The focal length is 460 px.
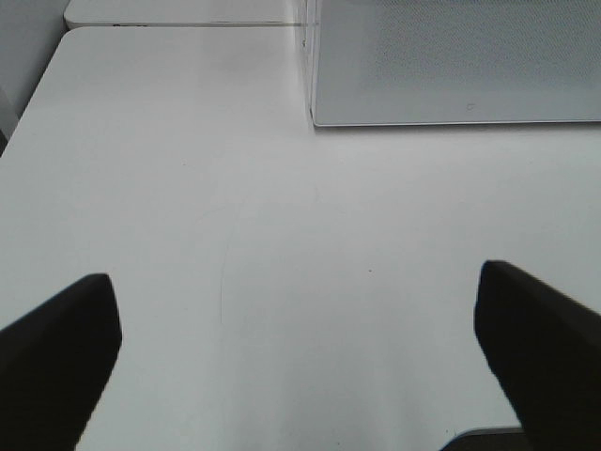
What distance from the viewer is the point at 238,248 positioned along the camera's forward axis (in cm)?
43.6

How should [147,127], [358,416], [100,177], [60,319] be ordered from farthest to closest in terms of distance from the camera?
[147,127], [100,177], [358,416], [60,319]

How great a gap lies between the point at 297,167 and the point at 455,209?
0.171m

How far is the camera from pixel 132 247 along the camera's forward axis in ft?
1.424

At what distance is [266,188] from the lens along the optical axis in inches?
19.11

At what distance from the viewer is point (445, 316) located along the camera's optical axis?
1.292ft

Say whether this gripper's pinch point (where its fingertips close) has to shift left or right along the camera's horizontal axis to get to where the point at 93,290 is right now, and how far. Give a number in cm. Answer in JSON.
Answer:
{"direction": "left", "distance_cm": 4.6}

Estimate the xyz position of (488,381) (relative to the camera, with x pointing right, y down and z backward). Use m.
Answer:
(0.146, 0.136, -0.359)

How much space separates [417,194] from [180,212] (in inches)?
9.53

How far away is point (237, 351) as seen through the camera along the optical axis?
37.1cm

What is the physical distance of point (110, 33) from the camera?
0.679m

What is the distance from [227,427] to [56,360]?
0.276m

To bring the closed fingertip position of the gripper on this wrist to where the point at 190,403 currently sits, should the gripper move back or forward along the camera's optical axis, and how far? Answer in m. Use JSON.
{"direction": "forward", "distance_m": 0.224}

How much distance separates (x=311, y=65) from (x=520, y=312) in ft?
1.428

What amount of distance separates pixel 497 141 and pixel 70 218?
466 millimetres

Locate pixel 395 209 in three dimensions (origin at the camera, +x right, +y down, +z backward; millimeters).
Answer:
(98, 5, -468)

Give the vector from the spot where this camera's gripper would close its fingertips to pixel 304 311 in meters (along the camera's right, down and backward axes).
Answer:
(0.005, 0.059, -0.274)

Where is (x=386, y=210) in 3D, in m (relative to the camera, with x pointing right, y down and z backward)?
(0.088, 0.006, -0.467)

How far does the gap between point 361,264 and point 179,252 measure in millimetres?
168

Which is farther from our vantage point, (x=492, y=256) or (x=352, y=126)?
(x=352, y=126)

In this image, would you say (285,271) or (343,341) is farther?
(285,271)

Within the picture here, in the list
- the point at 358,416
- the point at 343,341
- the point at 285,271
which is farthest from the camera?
the point at 285,271

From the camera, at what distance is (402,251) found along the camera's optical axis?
436 mm

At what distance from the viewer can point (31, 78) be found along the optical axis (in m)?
0.602

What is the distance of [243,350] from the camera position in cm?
37.1

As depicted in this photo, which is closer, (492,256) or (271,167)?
(492,256)

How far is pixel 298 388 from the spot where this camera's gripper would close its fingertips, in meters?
0.256
